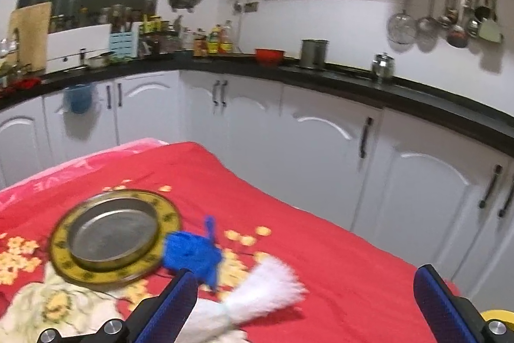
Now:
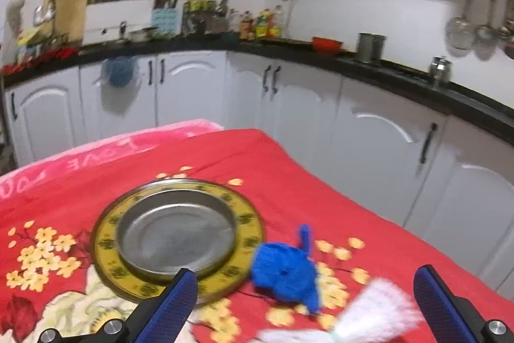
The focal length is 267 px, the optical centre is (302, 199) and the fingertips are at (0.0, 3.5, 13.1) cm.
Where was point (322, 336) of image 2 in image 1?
[213, 306]
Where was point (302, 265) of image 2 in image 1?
[203, 248]
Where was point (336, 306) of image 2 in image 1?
[236, 284]
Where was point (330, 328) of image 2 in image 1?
[223, 300]
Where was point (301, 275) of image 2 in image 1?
[201, 257]
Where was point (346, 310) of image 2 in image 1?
[240, 286]
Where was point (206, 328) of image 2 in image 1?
[126, 302]
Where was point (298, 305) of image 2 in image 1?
[203, 284]
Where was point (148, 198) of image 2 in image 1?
[93, 207]
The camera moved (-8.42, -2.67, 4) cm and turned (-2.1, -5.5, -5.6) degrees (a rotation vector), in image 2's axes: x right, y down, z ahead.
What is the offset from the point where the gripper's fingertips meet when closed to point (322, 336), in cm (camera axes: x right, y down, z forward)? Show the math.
Match in image 1: (213, 306)
Lens distortion: too large to triangulate
Depth by eye ~ 18.5 cm
Right of the camera ~ 1.5 cm
Down from the camera ~ 10.5 cm
From the fingertips = (right, down, depth) - fingertips = (1.5, 10.5, 18.5) - (0.0, 3.5, 13.1) = (1.5, 7.0, 5.4) cm
Between the fingers? no
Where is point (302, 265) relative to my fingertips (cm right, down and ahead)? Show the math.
Match in image 1: (203, 248)
Lens distortion: too large to triangulate
Depth by eye ~ 23.8 cm
Right of the camera = (x - centre x) * depth / focal length = (302 - 302) * 23.8 / 267 = 0.0 cm
Down from the camera = (y - centre y) * depth / focal length = (265 - 199) * 23.8 / 267 = 5.9 cm
From the fingertips = (right, down, depth) - fingertips = (0.0, 5.9, 23.8) - (0.0, 3.5, 13.1) = (0.0, 2.4, 10.7) cm
Between the fingers? no
